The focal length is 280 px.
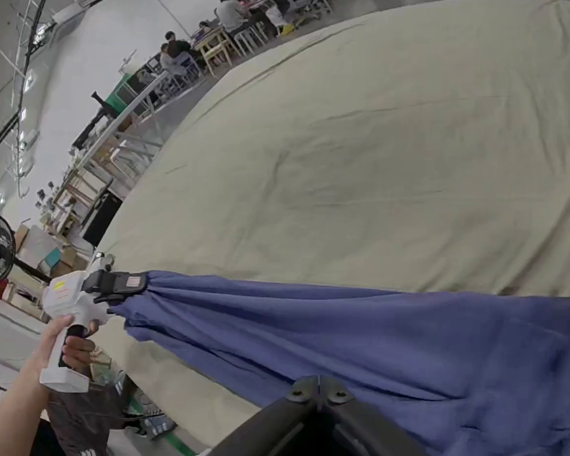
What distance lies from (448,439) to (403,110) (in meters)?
0.47

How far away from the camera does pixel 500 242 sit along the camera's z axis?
0.737 ft

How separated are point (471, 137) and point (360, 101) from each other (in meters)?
0.25

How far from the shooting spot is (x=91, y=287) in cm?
36.3

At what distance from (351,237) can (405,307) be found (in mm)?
126

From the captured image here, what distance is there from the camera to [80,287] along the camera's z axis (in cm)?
37.0

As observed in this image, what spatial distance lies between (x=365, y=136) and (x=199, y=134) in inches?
26.98

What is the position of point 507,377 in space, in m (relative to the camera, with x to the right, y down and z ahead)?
(0.176, 0.116, 0.149)

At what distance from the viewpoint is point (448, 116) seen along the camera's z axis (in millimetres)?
363

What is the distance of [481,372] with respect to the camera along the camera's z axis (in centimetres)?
16.8

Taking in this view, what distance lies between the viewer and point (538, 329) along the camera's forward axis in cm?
15.3

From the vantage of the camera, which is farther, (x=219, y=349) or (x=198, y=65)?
(x=198, y=65)

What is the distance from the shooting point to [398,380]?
0.668 feet

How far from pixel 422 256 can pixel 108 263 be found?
87.2cm

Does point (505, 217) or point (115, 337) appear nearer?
point (505, 217)

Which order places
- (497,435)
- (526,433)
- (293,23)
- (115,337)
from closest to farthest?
(526,433)
(497,435)
(115,337)
(293,23)

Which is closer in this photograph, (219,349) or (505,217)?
(505,217)

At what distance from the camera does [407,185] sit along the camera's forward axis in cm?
33.3

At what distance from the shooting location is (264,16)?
3.93m

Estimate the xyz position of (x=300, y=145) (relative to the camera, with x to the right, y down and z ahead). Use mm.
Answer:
(28, -160, 522)

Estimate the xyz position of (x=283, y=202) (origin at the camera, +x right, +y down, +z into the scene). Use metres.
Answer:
(-0.004, -0.041, 0.448)

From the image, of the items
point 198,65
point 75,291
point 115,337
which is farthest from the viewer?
point 198,65

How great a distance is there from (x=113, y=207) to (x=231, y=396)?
6.440 ft
